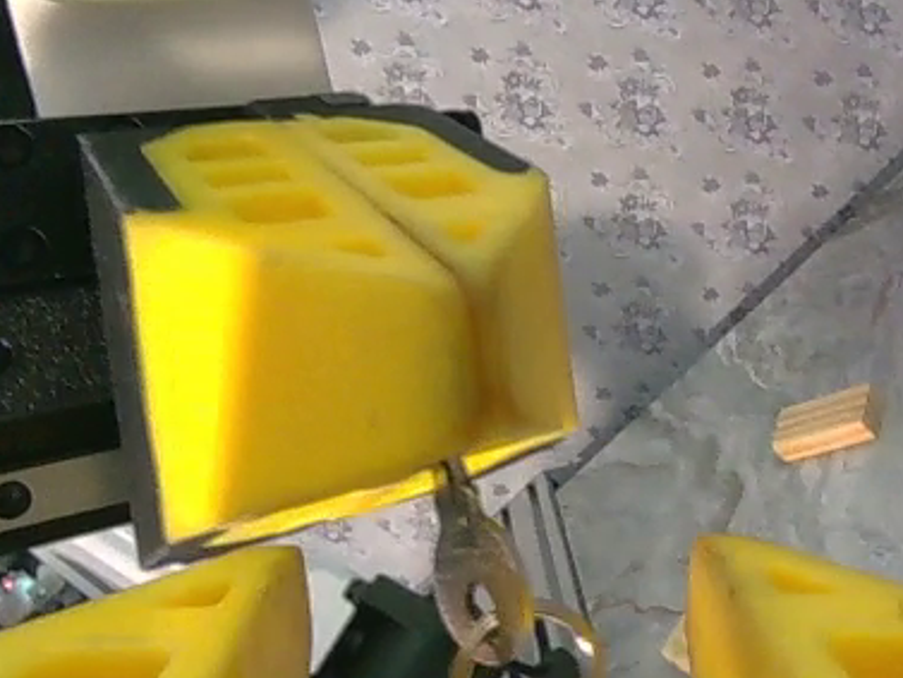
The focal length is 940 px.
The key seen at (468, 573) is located 0.3 cm from the end effector's fingertips.
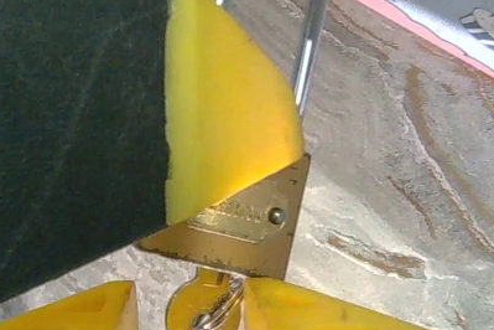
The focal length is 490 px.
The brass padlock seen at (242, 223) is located 1.8 cm from the end effector's fingertips.
